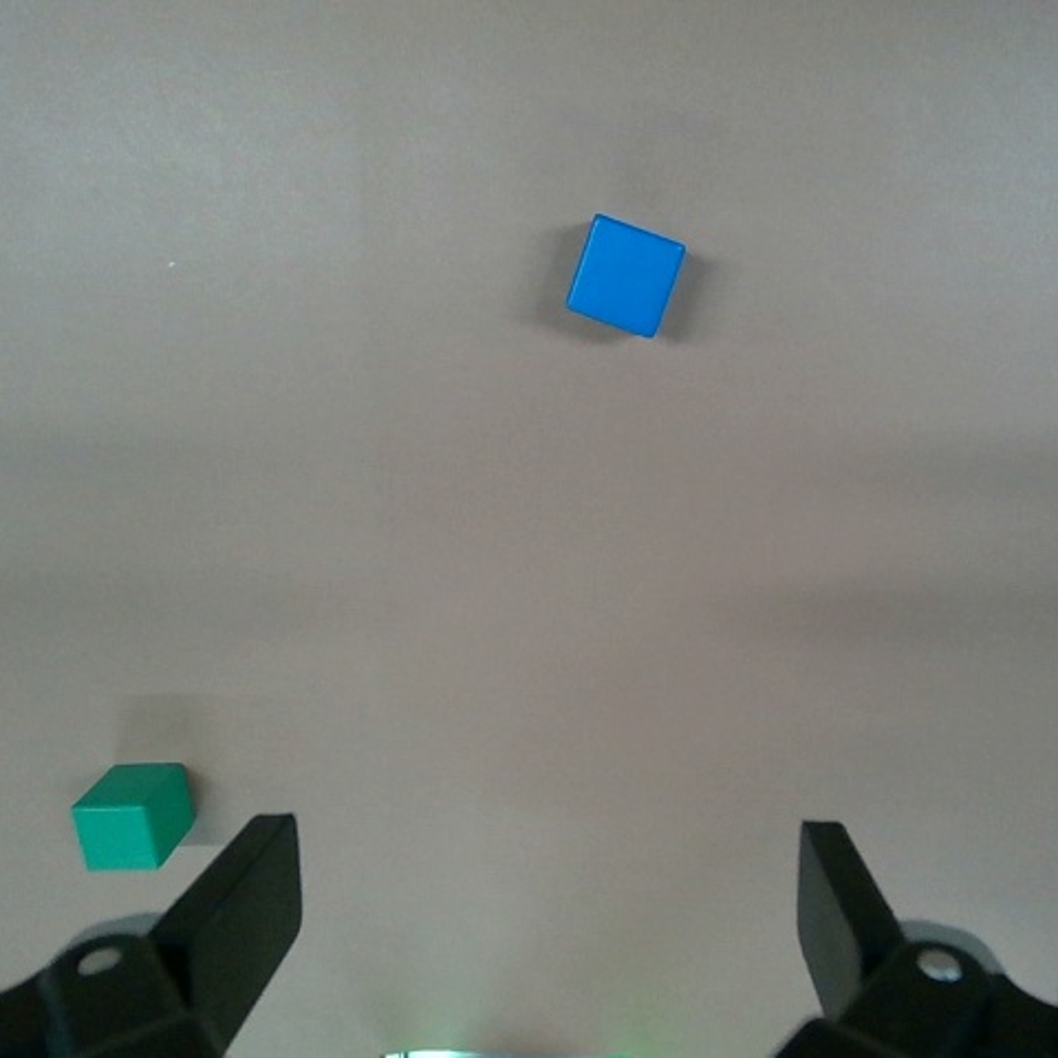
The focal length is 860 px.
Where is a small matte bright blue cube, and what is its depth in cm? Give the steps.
Location: (631, 265)
Endpoints: (608, 322), (641, 230)
Apparent span = √((641 - 608)² + (322 - 230)²) = 98 px
Physical span ≈ 4.8 cm
Depth = focal length · physical span / apparent span = 860 · 4.8 / 98 = 42.1 cm
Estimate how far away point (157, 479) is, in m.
0.52
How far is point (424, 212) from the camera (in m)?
0.47
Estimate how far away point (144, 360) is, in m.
0.50
